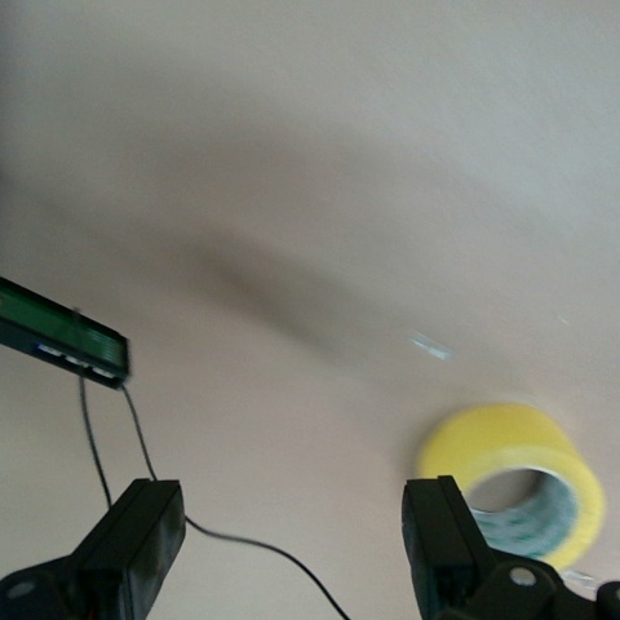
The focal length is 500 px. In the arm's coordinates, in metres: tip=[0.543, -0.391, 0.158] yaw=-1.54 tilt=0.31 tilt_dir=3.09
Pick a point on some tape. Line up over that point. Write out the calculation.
Tape: pixel (483, 442)
Spot straight below the gripper: (315, 312)
Error right in the image ~ 0.104 m
Error up in the image ~ -0.072 m
Image right, in the arm's axes = (cos(yaw), sin(yaw)) = (cos(-1.54), sin(-1.54)) = (0.031, -1.000)
Image up, in the arm's axes = (-sin(yaw), cos(yaw)) = (1.000, 0.031)
Move = error right * image right + error up * image up = 0.104 * (0.031, -1.000) + (-0.072) * (1.000, 0.031) = (-0.069, -0.106) m
Target = tip + move = (0.543, -0.391) + (-0.069, -0.106) = (0.474, -0.497) m
Length of the move = sqrt((-0.069)**2 + (-0.106)**2) = 0.126 m
Lined up already (within 0.02 m)? 0.126 >= 0.02, so no
